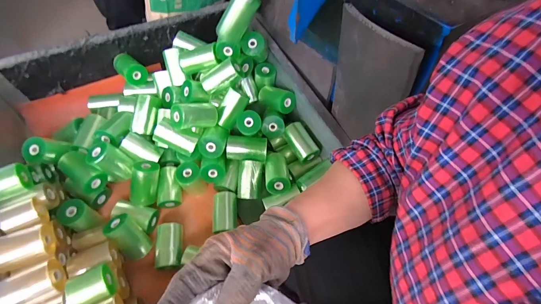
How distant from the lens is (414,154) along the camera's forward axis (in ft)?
0.87

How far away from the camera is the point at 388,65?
49.2 cm

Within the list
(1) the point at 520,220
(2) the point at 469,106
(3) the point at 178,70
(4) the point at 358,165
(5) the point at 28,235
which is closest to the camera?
(1) the point at 520,220

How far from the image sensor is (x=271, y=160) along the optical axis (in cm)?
81.8

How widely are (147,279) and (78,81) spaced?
660 mm

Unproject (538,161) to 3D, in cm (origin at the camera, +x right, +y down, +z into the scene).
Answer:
(15.7, 0.6, 17.1)

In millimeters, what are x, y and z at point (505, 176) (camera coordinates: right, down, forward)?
(149, 16, 185)

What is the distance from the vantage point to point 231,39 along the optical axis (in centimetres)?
77.0

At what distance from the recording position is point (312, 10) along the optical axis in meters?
0.63

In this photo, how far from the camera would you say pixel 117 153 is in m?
0.77

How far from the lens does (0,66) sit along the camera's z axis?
797mm

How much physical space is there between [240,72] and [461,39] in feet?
2.04

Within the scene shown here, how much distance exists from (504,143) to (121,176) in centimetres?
83.7

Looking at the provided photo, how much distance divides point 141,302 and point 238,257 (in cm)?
59.6

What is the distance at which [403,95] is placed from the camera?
50.3cm

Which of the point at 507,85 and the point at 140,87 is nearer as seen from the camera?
the point at 507,85

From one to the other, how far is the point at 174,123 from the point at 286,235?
585mm

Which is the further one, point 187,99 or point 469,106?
point 187,99

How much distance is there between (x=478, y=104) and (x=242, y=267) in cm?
21.3

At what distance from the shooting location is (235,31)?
0.75 meters

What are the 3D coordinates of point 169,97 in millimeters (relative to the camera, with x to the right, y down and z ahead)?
(-295, -159, 850)

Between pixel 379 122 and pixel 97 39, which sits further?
pixel 97 39

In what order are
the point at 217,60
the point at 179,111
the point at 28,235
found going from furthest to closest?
the point at 217,60
the point at 179,111
the point at 28,235
